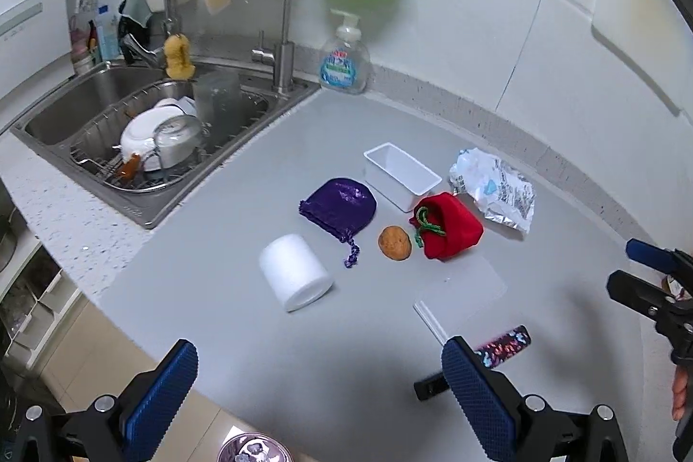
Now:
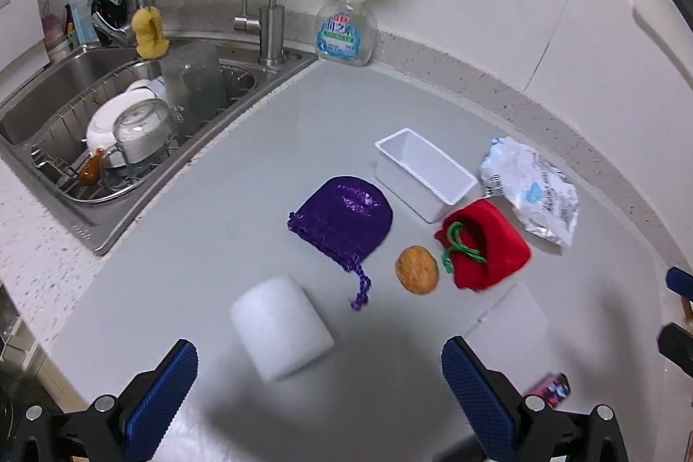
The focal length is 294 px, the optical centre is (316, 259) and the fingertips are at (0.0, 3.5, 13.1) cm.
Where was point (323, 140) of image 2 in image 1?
[325, 153]
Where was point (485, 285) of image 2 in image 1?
[447, 255]
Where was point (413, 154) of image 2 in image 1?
[394, 161]
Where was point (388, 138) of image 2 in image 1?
[373, 150]
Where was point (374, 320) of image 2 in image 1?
[362, 275]
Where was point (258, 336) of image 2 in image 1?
[280, 274]
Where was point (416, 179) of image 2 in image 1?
[394, 179]
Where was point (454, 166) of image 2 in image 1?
[424, 169]
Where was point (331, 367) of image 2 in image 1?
[331, 305]
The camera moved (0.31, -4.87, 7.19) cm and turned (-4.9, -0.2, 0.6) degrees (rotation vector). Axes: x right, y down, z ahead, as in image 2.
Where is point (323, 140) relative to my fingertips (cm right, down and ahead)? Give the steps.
Same point in image 1: (325, 153)
Lens distortion: small
With the camera's turn undone = (325, 153) rotated by (4.9, 0.2, -0.6) degrees = (325, 123)
Shift in y = 123 - 140 = -17 px
Pixels from centre = 123 - 259 = -136 px
Depth = (focal length * move down - pixels from centre * move ahead) / shift = (294 * (-4.87) - (-136) * 7.19) / (-17) = (-1431.78 - (-977.84)) / (-17) = -453.94 / (-17) = 26.7 cm
Right of the camera ≈ 0.7 cm
Down from the camera ≈ -11.4 cm
From the fingertips = (right, down, depth) - fingertips = (0.7, -11.4, 26.7) - (0.0, 3.5, 13.1) = (0.7, -14.9, 13.6) cm
Between the fingers? no
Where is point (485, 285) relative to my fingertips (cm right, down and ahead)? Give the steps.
Same point in image 1: (447, 255)
Lens distortion: too large to triangulate
Depth ≈ 19.0 cm
Right of the camera ≈ 12.4 cm
Down from the camera ≈ 1.9 cm
From the fingertips = (right, down, depth) - fingertips = (12.4, 1.9, 19.0) - (0.0, 3.5, 13.1) = (12.4, -1.6, 5.9) cm
Between the fingers? no
